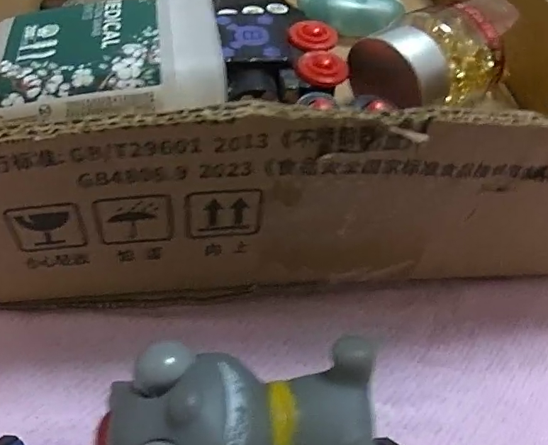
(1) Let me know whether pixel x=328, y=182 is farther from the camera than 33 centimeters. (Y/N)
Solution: N
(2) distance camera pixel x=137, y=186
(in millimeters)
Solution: 128 millimeters
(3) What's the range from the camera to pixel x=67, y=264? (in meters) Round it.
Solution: 0.15 meters
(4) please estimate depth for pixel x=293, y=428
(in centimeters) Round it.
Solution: 11 centimeters
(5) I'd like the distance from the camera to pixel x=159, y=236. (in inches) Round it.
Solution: 6 inches
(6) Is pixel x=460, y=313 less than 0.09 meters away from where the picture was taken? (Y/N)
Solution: N
